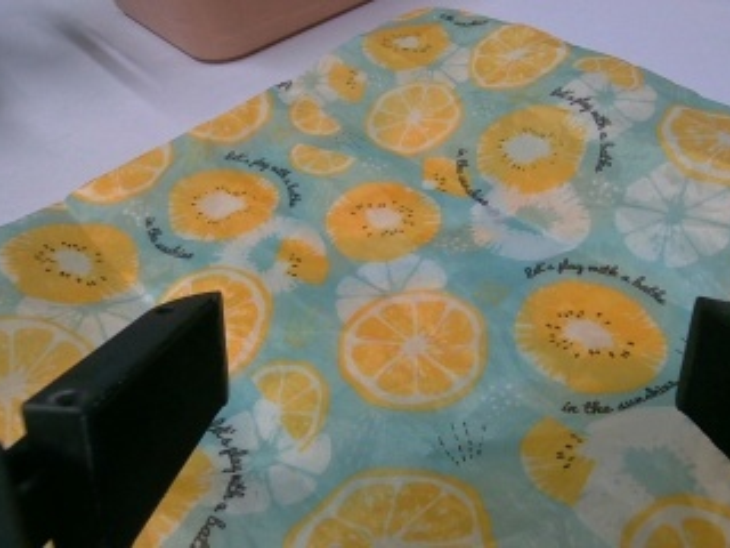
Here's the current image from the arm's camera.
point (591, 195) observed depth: 19.8cm
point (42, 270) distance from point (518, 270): 18.2cm
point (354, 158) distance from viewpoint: 23.8cm
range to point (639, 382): 14.5cm
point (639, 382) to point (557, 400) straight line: 2.6cm
